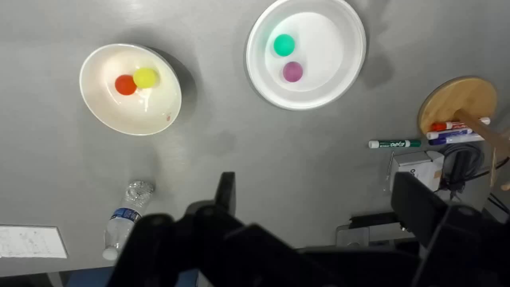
**Moving a pointer leftward across the image, is the teal ball located at [284, 44] reached after the orange ball located at [125, 84]?**
no

**Is the bowl located at [127, 116] farther from the left or right edge of the photo?**
right

